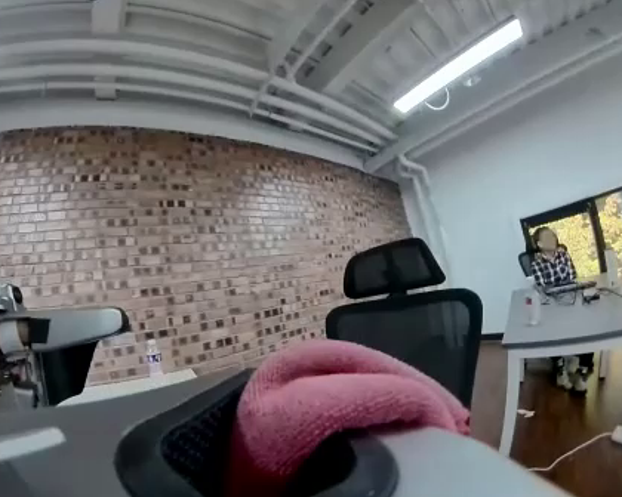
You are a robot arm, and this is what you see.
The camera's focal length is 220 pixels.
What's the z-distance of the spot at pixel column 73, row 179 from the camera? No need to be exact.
792 mm, roughly.
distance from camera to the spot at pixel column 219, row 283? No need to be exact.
It's 1229 mm away.
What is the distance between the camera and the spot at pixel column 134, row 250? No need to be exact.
Close to 953 mm.
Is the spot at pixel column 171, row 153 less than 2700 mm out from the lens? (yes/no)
Yes.
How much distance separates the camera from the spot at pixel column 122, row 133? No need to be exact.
Somewhere near 1028 mm.
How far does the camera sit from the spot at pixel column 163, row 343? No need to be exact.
About 942 mm.
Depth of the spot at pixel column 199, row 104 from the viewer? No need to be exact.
Depth: 1442 mm.
